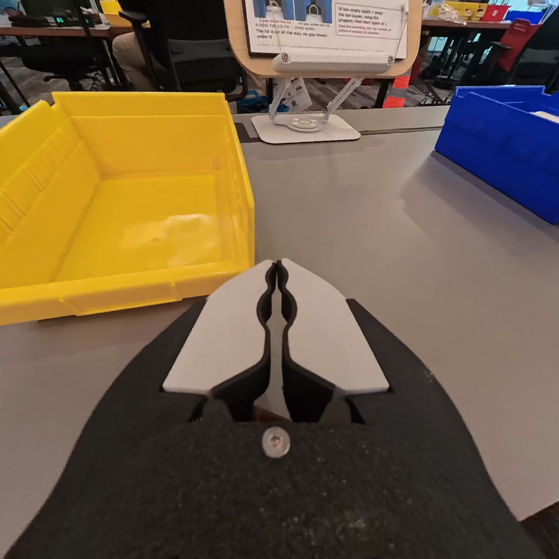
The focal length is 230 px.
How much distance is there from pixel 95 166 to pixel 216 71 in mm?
1504

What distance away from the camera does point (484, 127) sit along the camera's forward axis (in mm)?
390

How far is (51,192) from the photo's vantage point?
25.3 cm

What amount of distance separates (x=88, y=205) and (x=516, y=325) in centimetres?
51.4

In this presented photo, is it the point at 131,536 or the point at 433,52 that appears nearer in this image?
the point at 131,536

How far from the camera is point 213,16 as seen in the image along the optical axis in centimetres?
122.9

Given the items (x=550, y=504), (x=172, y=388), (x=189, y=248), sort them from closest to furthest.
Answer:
(x=172, y=388) < (x=550, y=504) < (x=189, y=248)

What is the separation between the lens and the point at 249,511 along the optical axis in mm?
40

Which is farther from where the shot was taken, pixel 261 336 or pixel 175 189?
pixel 175 189

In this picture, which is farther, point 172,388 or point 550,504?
point 550,504

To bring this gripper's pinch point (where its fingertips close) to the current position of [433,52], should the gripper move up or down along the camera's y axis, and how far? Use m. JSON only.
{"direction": "up", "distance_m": 4.077}

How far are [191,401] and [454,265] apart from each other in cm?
31.9

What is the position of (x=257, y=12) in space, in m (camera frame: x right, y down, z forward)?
(-0.032, -0.389, 0.342)

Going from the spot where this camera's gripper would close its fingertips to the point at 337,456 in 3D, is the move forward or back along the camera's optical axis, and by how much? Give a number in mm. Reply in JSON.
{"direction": "back", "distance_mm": 96}

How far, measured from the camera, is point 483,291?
25.2 centimetres

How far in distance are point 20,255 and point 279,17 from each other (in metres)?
0.458

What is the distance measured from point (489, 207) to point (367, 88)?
4.346 metres

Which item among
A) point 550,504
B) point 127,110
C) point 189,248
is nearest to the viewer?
point 550,504

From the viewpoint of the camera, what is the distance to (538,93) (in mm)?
463

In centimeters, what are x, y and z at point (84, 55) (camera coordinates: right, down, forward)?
(-146.1, -167.9, 175.6)

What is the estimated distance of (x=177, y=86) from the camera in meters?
1.278

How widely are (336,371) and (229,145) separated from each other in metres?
0.289

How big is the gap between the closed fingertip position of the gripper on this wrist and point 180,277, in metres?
0.086

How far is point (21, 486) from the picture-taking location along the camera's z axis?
0.141 metres

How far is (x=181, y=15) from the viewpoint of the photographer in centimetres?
117.3

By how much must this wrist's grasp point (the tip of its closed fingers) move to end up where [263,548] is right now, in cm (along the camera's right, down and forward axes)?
(-0.1, 5.2, -10.6)

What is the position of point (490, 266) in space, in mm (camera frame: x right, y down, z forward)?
(249, -15, 277)
